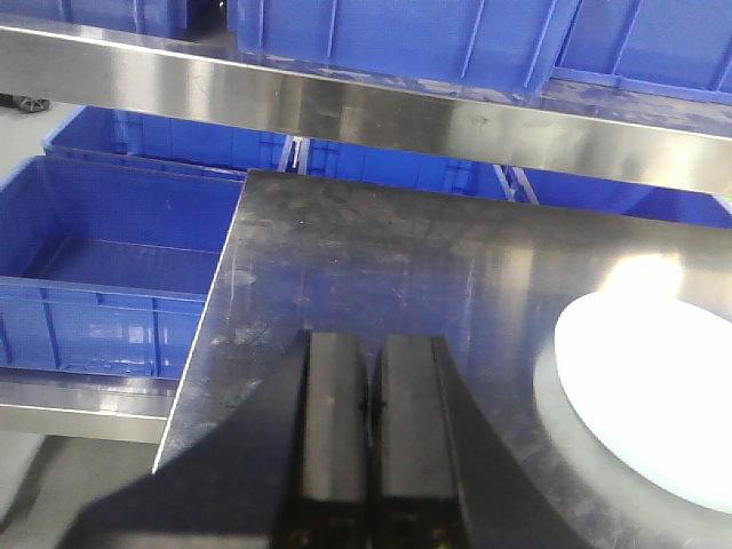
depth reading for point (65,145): 109.6 centimetres
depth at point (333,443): 8.5 centimetres
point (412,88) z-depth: 51.8 centimetres
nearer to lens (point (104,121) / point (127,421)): point (127,421)
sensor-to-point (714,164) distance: 55.3 centimetres
